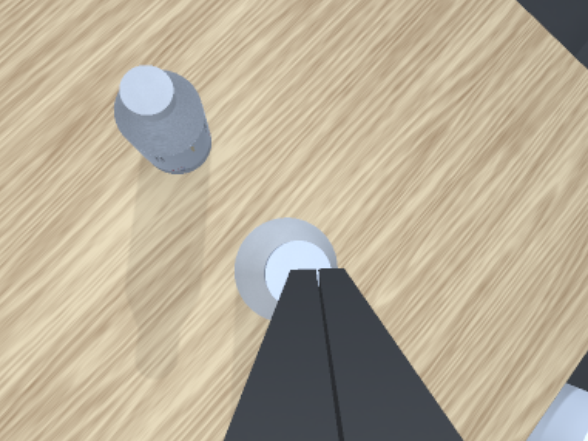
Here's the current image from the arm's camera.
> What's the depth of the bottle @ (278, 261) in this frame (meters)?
0.200
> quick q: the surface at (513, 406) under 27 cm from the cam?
No
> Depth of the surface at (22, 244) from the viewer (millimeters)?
361
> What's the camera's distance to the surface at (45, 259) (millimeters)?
362
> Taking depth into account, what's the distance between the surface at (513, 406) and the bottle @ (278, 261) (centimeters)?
32.0
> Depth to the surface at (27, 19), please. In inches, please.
14.7
